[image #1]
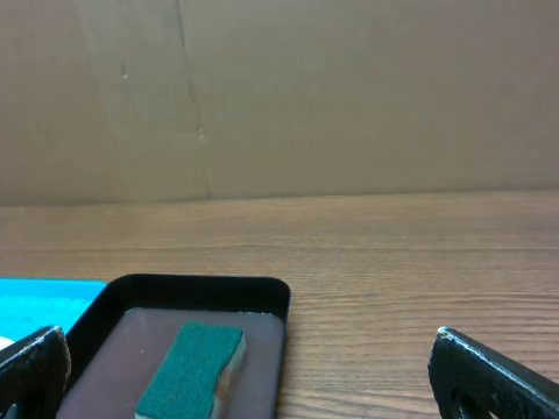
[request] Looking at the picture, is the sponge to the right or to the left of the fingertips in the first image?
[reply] left
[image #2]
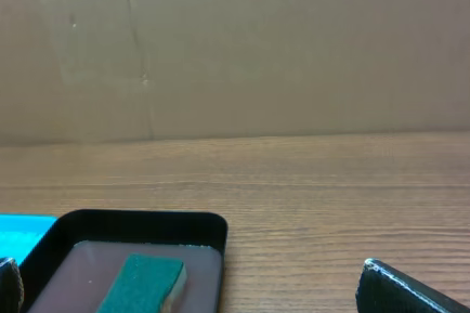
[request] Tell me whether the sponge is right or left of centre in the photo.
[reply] left
